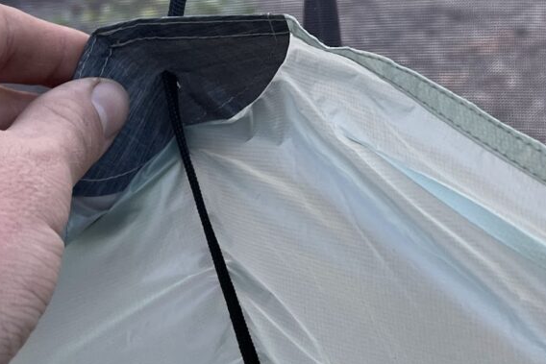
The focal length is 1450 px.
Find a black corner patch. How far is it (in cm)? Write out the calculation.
Position in the image: (199, 71)
Edge pixels: (73, 191), (281, 15)
Apparent size = sqrt((281 - 73)**2 + (191 - 15)**2) = 272 px
Physical size ~ 8.4 cm
Depth = focal length * physical size / apparent size = 1450 * 8.4 / 272 = 44.8 cm
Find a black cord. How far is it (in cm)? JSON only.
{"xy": [178, 4], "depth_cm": 48.5}
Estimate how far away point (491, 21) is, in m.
0.484
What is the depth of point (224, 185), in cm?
48.4
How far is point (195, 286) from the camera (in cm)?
51.3
